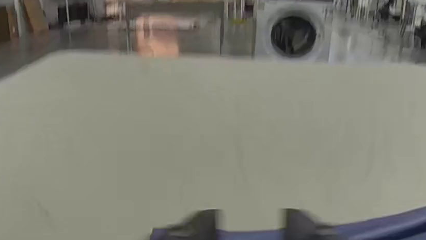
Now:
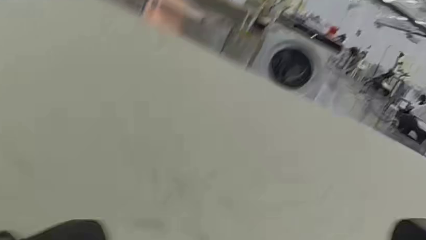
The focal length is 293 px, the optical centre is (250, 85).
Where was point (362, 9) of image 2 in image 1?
out of view
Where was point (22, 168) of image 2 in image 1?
out of view
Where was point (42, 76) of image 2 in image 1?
[29, 162]
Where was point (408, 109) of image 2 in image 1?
[424, 25]
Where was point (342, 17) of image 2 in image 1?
out of view
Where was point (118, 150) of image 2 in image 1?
[121, 210]
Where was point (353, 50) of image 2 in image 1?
out of view
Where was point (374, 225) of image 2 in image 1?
out of view
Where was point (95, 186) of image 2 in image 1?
out of view
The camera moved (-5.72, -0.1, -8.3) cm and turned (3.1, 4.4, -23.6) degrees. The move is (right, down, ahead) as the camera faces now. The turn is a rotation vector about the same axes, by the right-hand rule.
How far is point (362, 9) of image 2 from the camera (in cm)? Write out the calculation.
Same point in image 1: out of view, so can't triangulate
Estimated depth ≈ 840.4 cm
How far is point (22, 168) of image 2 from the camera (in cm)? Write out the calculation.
Same point in image 1: out of view, so can't triangulate
Estimated depth ≈ 27.9 cm
